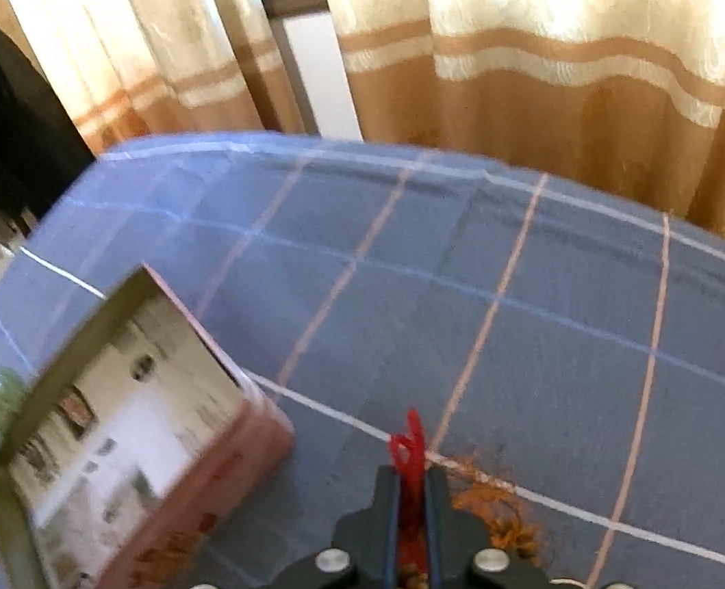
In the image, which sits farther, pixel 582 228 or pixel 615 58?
pixel 615 58

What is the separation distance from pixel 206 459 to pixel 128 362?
0.141 m

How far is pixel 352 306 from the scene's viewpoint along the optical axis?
9.28 inches

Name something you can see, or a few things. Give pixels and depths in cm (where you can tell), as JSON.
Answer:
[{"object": "red cord", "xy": [408, 453]}, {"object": "box", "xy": [172, 521], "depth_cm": 15.0}]

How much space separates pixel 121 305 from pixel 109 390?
0.058 m

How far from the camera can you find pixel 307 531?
0.545 feet

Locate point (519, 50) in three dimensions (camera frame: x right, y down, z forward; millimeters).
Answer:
(191, -335, 461)

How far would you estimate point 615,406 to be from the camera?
0.542 ft

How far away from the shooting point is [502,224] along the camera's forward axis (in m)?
0.244

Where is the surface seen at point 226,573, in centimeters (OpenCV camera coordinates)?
(-7.0, 12.8, 16.0)

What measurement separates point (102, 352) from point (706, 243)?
0.411 m

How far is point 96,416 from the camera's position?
23.5cm

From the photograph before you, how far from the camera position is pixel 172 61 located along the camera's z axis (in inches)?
25.18

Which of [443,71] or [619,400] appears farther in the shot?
[443,71]

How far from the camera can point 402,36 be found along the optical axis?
55.8 cm

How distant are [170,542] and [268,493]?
55 millimetres

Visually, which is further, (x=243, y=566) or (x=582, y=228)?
(x=582, y=228)

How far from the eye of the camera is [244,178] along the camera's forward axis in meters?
0.343
